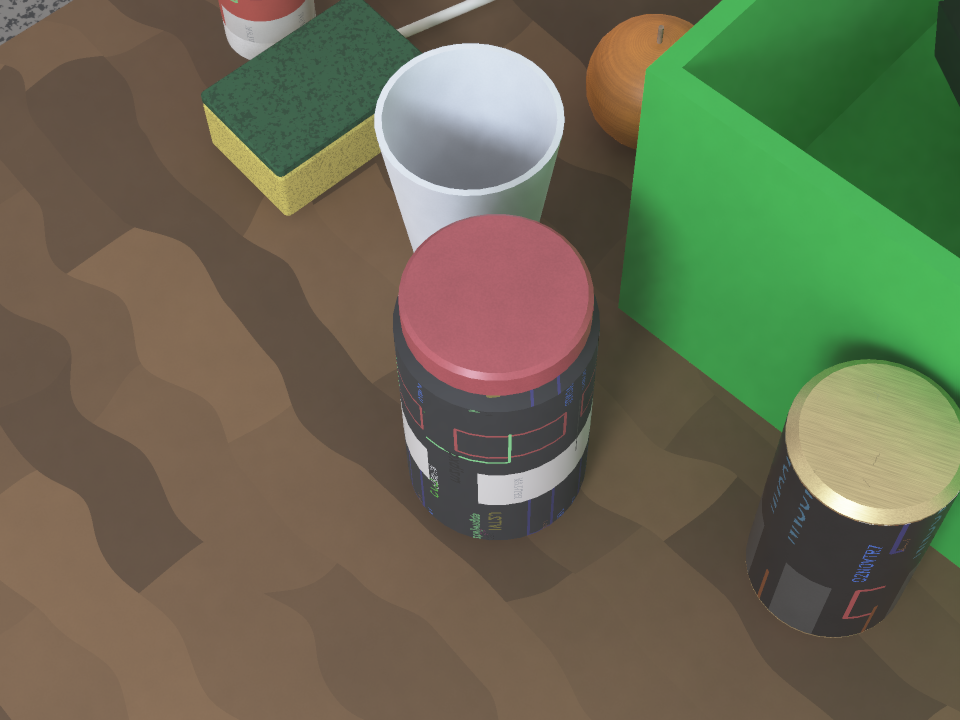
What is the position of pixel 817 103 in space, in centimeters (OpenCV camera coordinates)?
(15.5, -11.8, 77.8)

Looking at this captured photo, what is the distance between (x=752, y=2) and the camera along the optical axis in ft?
2.088

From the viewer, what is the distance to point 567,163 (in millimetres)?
809

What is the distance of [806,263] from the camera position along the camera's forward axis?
632 mm

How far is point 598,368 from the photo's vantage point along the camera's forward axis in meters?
0.754

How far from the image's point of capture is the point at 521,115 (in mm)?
743

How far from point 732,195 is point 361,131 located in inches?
8.52

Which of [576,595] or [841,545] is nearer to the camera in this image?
[841,545]

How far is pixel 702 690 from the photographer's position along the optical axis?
2.235 ft

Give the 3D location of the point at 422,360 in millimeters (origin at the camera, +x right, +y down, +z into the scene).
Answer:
(-21, 0, 604)

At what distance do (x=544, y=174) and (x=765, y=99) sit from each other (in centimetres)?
10.1

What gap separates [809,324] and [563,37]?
254mm

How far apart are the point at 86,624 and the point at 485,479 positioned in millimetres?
181

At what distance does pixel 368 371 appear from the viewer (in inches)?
29.72

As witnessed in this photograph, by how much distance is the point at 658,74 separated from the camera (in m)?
0.620

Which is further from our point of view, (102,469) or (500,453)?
(102,469)

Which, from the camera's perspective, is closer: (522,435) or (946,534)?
(522,435)
